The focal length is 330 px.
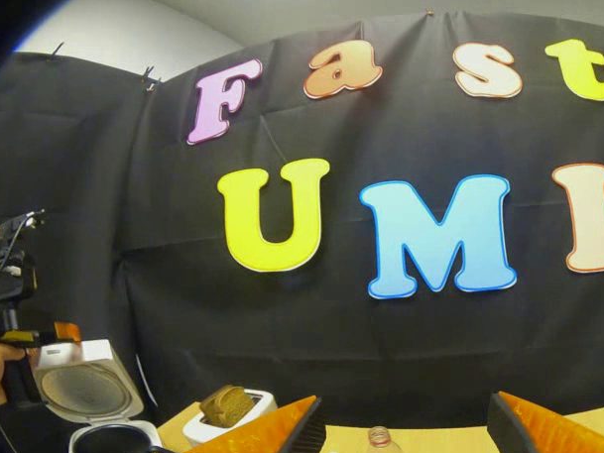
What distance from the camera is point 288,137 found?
90.4 centimetres

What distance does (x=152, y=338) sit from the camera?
0.95 metres

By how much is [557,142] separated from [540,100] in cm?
15.9

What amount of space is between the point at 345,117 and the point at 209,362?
89.6cm

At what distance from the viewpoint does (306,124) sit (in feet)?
2.92

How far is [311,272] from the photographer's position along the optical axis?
31.68 inches

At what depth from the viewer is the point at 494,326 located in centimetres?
60.2

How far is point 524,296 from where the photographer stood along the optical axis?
58.3 cm

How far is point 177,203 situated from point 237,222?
0.826ft

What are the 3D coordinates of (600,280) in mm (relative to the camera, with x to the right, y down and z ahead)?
(690, 124, 496)

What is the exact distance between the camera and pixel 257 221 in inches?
34.59

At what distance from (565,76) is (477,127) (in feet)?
1.29

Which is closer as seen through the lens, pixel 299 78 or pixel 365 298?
pixel 365 298

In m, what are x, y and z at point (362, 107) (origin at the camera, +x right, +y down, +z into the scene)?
(0.145, -0.384, 0.838)

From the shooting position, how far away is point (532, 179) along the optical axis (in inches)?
24.48

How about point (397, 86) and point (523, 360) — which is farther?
point (397, 86)

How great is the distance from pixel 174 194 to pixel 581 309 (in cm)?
121.7

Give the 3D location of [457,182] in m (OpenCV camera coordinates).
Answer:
(0.366, -0.129, 0.699)

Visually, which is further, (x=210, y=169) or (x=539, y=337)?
(x=210, y=169)

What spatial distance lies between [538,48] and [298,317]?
1.19 metres

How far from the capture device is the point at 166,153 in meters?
1.03
